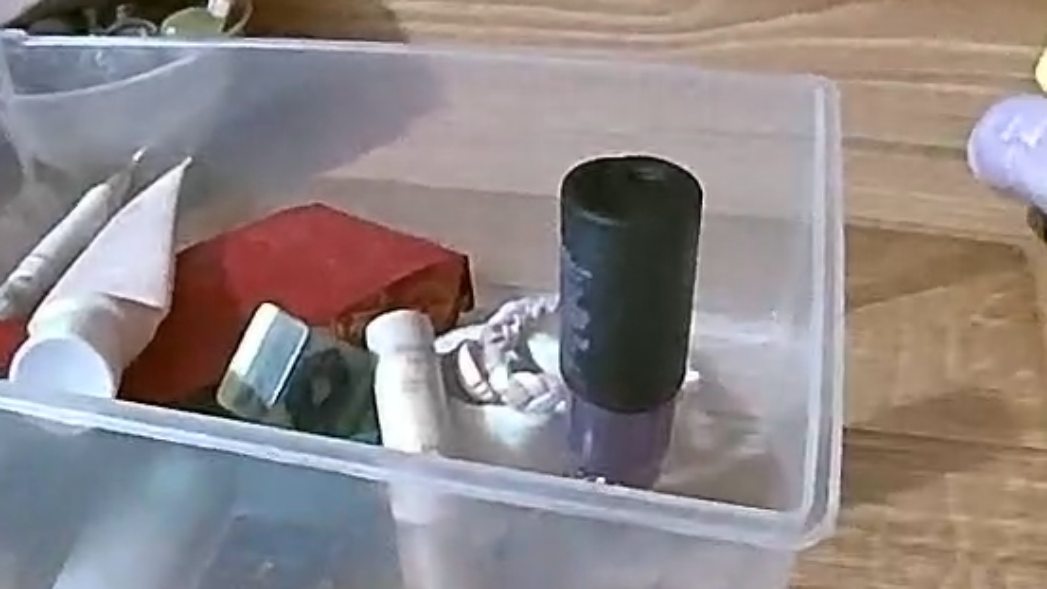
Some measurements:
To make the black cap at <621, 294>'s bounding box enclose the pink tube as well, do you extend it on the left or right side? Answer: left
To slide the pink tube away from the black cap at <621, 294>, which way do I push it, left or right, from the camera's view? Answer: left
